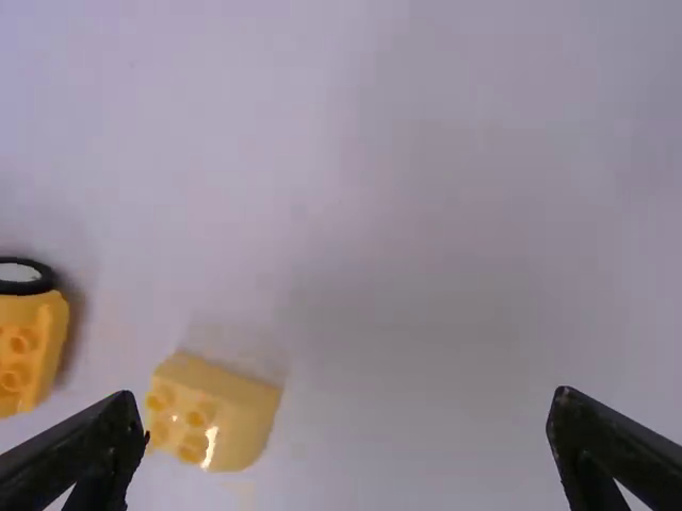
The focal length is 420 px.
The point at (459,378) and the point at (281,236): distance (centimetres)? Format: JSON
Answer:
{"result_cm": 8.5}
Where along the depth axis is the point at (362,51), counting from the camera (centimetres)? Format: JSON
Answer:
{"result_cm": 13.9}
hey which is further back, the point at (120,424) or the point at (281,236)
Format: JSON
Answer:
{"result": "point at (281,236)"}
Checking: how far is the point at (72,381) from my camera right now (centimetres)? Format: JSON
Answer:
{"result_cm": 18.4}
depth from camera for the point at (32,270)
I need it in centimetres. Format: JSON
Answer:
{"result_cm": 16.7}
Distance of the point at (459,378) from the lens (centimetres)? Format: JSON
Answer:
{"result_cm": 15.7}
